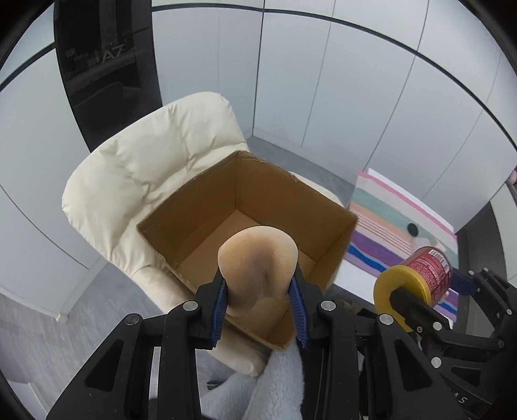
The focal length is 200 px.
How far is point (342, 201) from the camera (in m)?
1.201
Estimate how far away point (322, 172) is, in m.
1.337
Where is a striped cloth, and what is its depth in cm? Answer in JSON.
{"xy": [385, 209], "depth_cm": 60.1}
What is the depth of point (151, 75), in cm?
55.9
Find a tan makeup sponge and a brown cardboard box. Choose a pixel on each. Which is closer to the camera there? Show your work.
Tan makeup sponge: pixel (257, 260), depth: about 10.1 cm
Brown cardboard box: pixel (243, 191), depth: about 51.4 cm
Comparison: 10.1 < 51.4
Answer: tan makeup sponge
